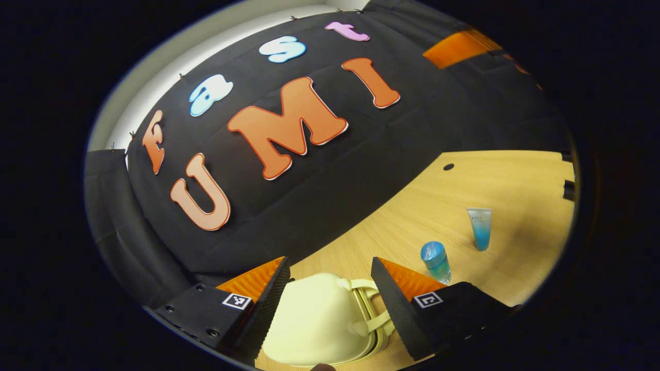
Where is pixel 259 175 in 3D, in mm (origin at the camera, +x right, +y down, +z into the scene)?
(-276, -57, 602)

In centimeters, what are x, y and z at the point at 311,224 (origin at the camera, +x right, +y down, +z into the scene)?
(-8.0, 17.5, 69.4)

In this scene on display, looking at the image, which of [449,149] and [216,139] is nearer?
[216,139]

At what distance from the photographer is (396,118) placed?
0.649m

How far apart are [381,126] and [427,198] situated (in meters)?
0.391

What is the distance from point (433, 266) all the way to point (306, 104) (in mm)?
697

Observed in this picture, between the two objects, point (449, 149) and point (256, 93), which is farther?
point (449, 149)

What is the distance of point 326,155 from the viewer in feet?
2.098

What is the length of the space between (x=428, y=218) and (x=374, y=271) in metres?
0.444

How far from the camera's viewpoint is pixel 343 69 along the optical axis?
0.553 metres

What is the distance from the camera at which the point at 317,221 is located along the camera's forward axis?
69.7 cm

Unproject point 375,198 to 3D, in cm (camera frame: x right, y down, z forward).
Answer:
(20.7, 5.1, 72.8)

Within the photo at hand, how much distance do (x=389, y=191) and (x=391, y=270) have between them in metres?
0.669

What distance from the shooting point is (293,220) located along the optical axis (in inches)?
26.49

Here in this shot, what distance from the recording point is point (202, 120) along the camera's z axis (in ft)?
1.645

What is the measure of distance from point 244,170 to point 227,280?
2.263 feet

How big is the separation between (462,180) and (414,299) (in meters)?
0.629

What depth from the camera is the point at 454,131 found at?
72.6cm

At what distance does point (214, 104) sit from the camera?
1.627 feet

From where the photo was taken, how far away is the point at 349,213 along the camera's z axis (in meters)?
0.719
